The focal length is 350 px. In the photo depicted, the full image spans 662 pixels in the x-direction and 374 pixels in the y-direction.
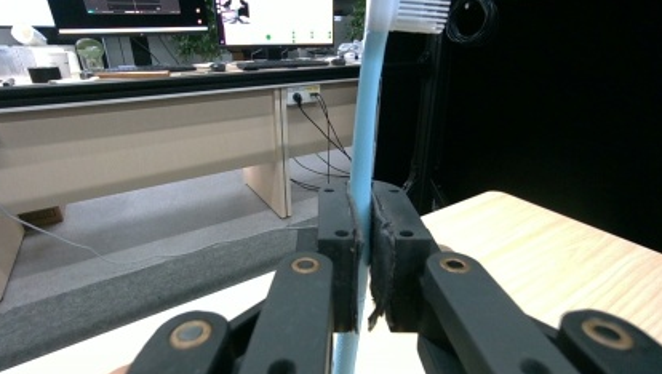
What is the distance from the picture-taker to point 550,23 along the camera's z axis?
99.9cm

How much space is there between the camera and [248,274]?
1443mm

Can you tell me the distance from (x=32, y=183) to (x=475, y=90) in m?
1.611

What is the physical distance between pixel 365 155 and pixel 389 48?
1291mm

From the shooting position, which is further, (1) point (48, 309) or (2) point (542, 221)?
(1) point (48, 309)

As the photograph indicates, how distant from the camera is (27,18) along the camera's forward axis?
2079 millimetres

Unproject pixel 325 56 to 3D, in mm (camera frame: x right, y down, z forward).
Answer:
(-32, -737, 1959)

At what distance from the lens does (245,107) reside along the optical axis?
4.883ft

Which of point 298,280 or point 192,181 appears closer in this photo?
point 298,280

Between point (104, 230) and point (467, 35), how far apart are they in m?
1.847

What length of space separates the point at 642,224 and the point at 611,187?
0.381 ft

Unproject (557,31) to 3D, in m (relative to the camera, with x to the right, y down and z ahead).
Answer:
(0.652, -0.450, 0.991)

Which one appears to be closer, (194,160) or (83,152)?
(83,152)

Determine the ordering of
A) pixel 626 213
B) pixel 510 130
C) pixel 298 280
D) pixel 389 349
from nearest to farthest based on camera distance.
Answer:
pixel 298 280, pixel 389 349, pixel 626 213, pixel 510 130

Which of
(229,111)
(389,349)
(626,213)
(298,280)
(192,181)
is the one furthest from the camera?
(192,181)

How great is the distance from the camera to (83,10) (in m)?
1.476

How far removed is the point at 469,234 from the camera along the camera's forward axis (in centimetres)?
50.7

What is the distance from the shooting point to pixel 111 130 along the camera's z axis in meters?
1.256

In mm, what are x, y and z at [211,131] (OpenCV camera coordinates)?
(-500, -232, 1455)

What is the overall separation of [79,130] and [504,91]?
4.847 ft

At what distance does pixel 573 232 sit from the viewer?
1.664 feet

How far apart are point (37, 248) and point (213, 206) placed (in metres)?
0.798

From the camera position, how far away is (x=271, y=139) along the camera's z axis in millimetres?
1625
